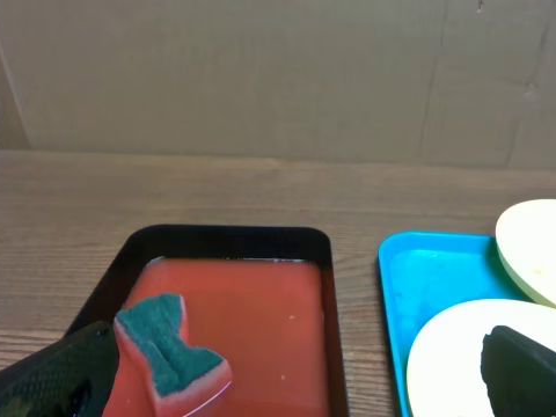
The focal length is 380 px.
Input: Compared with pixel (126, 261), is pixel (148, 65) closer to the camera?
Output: no
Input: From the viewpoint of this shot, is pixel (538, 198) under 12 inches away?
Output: no
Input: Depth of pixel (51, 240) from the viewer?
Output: Maybe 16.7 inches.
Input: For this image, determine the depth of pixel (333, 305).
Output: 11.7 inches or so.
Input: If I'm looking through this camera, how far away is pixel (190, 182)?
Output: Around 21.5 inches.
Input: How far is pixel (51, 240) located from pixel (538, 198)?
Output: Somewhere around 24.1 inches.
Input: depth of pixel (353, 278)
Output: 14.2 inches, roughly.
